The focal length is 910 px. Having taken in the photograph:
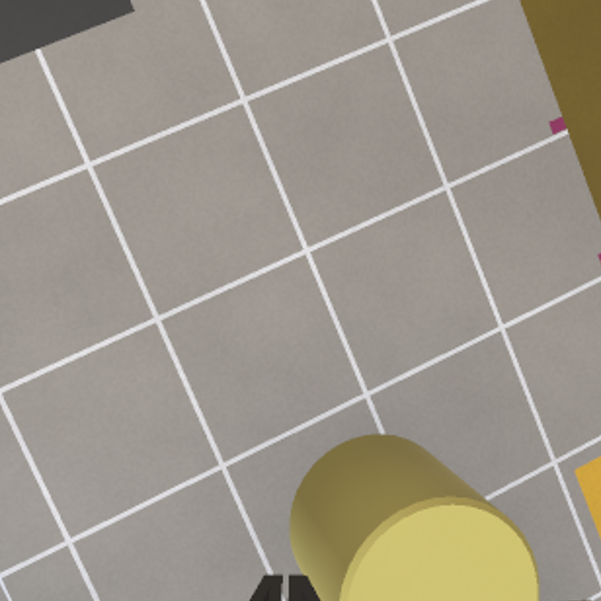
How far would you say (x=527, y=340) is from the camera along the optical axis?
18.7cm

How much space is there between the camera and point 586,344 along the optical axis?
19.0cm

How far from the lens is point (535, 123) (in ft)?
0.593

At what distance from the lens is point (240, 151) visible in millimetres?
168

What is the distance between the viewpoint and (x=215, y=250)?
169mm

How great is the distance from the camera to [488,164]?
18.0 centimetres

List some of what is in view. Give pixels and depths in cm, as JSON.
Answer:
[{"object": "cylinder", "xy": [414, 570], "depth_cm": 14.7}]

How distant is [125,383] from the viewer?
16.9cm

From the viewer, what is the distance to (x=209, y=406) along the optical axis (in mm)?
173
